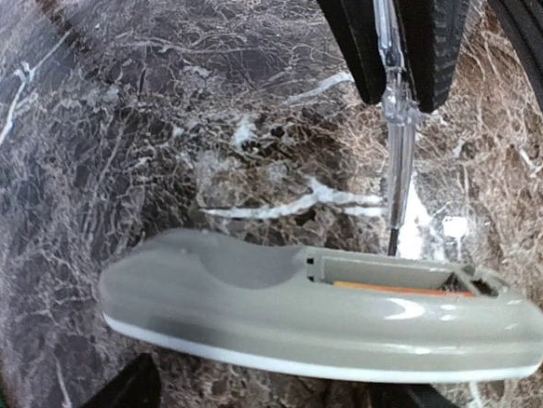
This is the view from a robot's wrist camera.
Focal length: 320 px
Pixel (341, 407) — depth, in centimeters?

9.8 centimeters

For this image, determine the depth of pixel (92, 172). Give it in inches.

5.4 inches

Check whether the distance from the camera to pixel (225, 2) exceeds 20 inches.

no

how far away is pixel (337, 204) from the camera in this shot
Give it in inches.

4.9 inches

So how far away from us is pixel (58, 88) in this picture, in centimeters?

15.9 centimeters

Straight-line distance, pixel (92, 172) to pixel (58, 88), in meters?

0.077 meters

